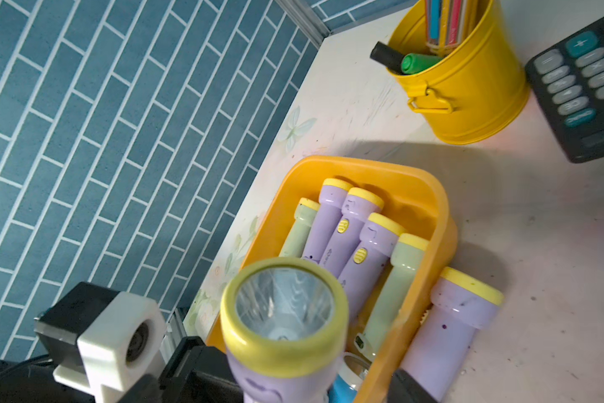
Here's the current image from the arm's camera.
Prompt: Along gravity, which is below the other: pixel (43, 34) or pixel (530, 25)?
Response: Pixel (530, 25).

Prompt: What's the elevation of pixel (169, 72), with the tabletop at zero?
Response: 25.1 cm.

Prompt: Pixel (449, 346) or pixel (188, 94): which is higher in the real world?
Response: Pixel (188, 94).

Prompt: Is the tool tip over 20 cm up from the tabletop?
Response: Yep.

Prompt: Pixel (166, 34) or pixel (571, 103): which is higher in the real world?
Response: Pixel (166, 34).

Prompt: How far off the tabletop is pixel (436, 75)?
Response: 10.8 cm.

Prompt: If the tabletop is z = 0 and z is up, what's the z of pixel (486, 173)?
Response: 0.0 cm.

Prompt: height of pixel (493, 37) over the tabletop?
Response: 9.4 cm.

